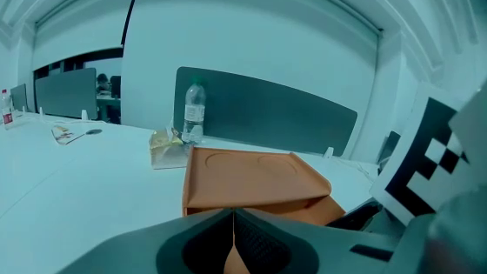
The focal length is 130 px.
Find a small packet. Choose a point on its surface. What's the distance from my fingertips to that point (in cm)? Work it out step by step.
Where the fingertips would meet: pixel (239, 203), depth ≈ 11.0 cm
Small packet: pixel (166, 152), depth ≈ 29.3 cm
Ahead = object depth - fingertip depth = 29.3 - 11.0 = 18.3 cm
Right of the fingertips ≈ -16.0 cm
Down from the fingertips ≈ -3.0 cm
Straight-line distance = √(ahead² + right² + down²) = √(18.3² + (-16.0)² + (-3.0)²) = 24.5 cm
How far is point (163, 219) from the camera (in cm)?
18.5
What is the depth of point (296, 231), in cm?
6.2
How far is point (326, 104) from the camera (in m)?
0.476
